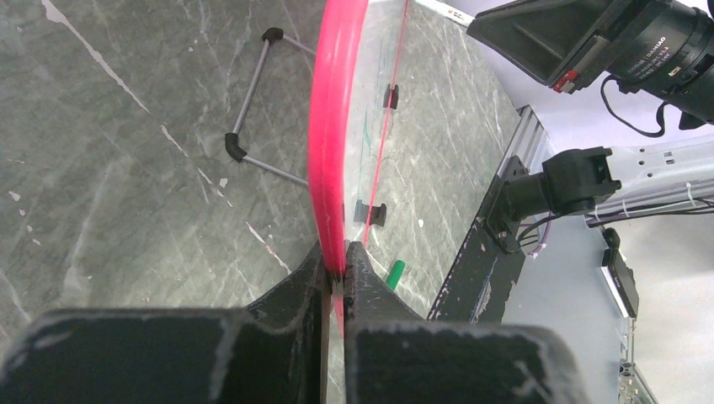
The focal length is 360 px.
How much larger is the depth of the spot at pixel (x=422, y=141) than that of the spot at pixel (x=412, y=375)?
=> 467 millimeters
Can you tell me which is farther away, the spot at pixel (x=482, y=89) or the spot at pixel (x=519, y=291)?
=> The spot at pixel (x=482, y=89)
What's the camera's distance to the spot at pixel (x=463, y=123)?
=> 583 millimeters
